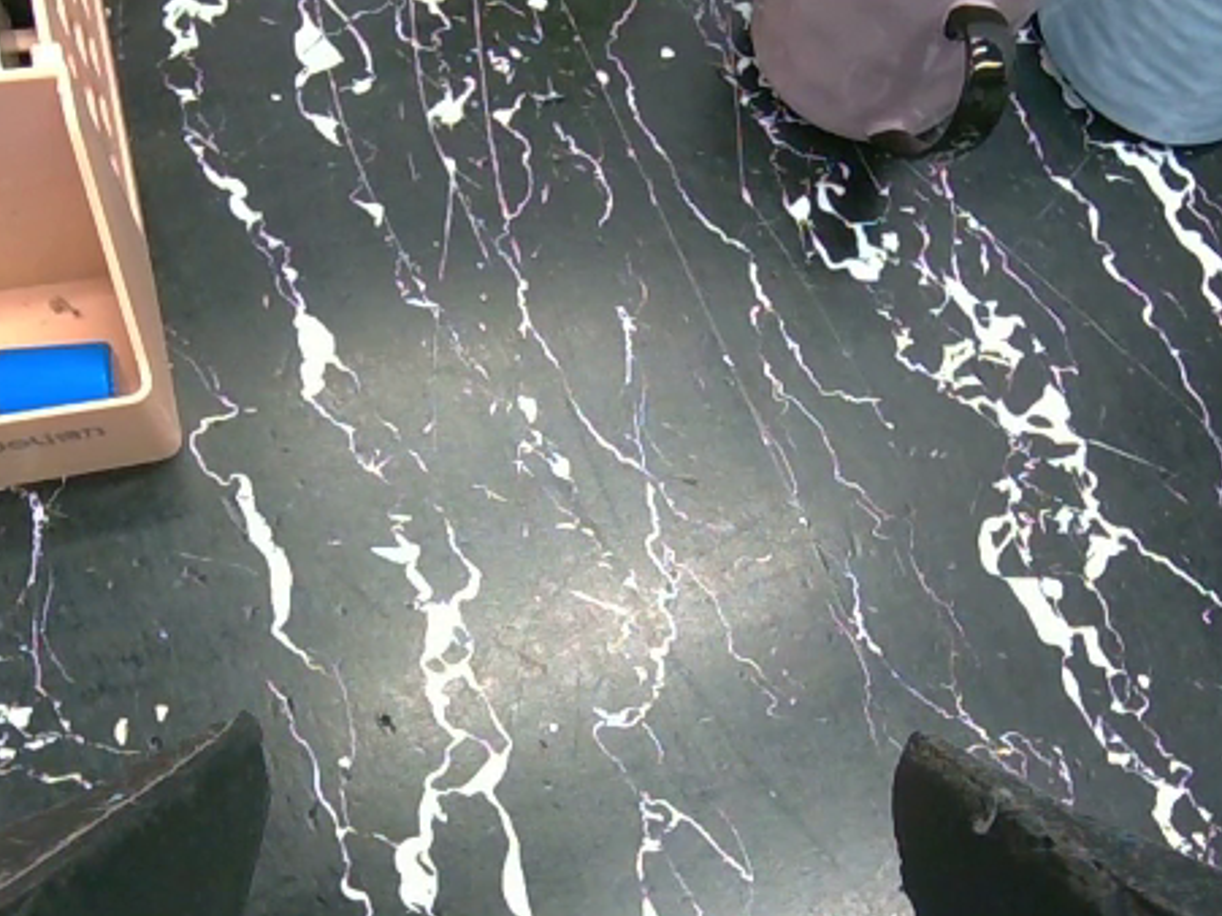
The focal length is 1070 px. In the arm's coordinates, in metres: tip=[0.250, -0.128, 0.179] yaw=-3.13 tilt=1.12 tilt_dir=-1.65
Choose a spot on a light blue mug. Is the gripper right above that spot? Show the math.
Light blue mug: pixel (1177, 47)
Where the gripper would land: (476, 815)
Gap right in the image ≈ 0.230 m
Gap up in the image ≈ 0.261 m
Image right, in the arm's axes = (cos(yaw), sin(yaw)) = (cos(-3.13), sin(-3.13)) = (-1.000, -0.012)
Image up, in the arm's axes = (-sin(yaw), cos(yaw)) = (0.012, -1.000)
Move = gap right * image right + gap up * image up = 0.230 * (-1.000, -0.012) + 0.261 * (0.012, -1.000) = (-0.227, -0.264) m
Goal = tip + move = (0.250, -0.128) + (-0.227, -0.264) = (0.023, -0.392) m
Distance to move = sqrt((-0.227)^2 + (-0.264)^2) = 0.348 m
Lined up (within 0.02 m)? 0.348 >= 0.02, so no
